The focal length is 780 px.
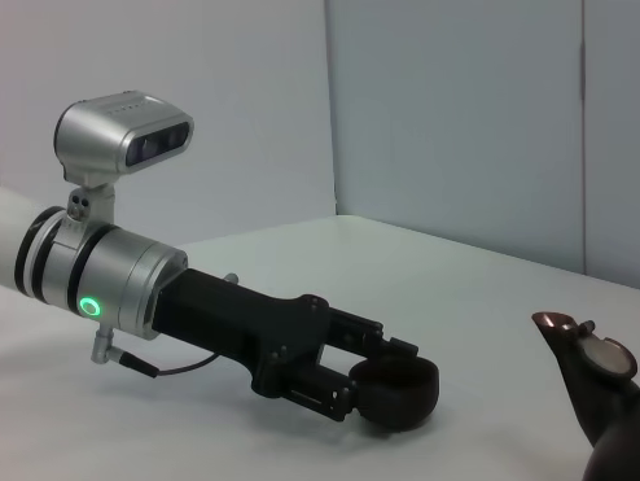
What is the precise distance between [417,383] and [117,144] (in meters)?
0.21

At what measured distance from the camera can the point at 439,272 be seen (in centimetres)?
73.5

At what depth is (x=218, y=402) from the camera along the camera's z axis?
0.49 meters

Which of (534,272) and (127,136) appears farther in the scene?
(534,272)

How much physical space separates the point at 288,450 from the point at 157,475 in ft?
0.23

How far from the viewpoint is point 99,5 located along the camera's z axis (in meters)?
0.81

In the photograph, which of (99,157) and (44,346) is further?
(44,346)

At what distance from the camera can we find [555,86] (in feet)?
2.28

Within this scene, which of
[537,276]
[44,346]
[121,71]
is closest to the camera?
[44,346]

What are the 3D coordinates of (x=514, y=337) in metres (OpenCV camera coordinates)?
(0.140, 0.070, 0.566)

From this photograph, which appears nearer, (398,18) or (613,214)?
(613,214)

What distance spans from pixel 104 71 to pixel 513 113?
0.42m

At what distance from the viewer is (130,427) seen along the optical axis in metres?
0.47

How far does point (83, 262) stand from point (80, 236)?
0.051 ft

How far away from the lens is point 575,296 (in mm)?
649

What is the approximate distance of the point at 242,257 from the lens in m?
0.84

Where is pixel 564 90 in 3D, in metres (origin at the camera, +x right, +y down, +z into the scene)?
(0.214, -0.132, 0.688)

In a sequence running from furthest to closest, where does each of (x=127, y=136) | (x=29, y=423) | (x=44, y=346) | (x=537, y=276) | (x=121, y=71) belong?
1. (x=121, y=71)
2. (x=537, y=276)
3. (x=44, y=346)
4. (x=29, y=423)
5. (x=127, y=136)

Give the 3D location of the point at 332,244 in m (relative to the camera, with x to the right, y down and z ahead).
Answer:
(0.014, 0.004, 0.866)

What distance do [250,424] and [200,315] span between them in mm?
72

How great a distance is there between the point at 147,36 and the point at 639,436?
2.318 ft

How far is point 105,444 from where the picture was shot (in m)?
0.45

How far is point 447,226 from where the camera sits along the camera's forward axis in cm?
85.3
